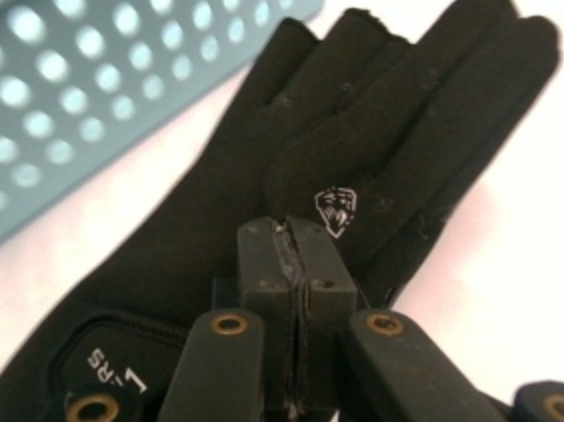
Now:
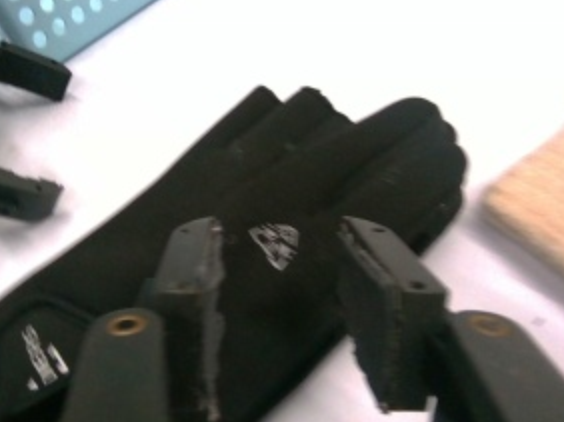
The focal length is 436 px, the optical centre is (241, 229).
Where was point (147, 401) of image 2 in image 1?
on the gripper
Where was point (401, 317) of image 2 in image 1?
on the gripper
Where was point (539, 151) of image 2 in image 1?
out of view
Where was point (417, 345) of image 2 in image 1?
on the gripper
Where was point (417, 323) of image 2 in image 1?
on the gripper
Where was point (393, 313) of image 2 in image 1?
on the gripper
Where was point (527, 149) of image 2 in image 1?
out of view
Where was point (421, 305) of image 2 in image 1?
on the gripper
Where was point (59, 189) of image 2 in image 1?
out of view
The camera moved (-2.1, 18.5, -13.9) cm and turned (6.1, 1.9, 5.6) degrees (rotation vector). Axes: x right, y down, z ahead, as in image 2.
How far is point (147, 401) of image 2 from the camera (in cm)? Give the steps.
In image 1: it moves with the camera, so can't triangulate
Depth by eye ≈ 5.3 cm
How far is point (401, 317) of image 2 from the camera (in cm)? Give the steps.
In image 1: it moves with the camera, so can't triangulate
Depth by eye ≈ 7.1 cm
